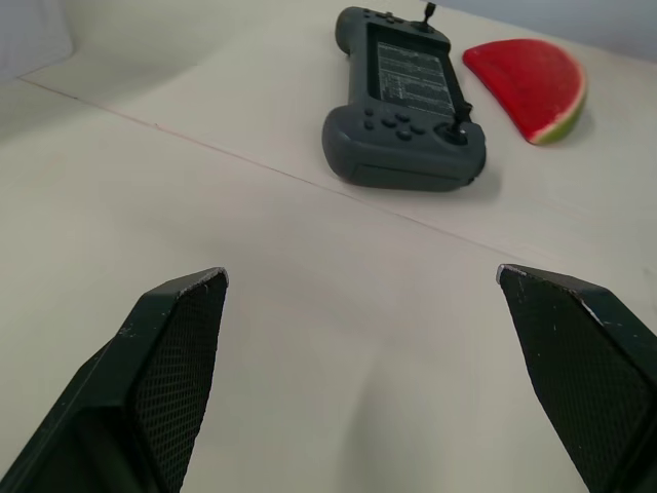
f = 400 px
Pixel (518, 286) lies at roughly 3.6 inches from the camera.
The direct distance between pixel (174, 365) and pixel (506, 100) works out to 12.2 inches.
The depth of pixel (143, 133) is 9.4 inches.
The depth of pixel (174, 365) is 2.6 inches.
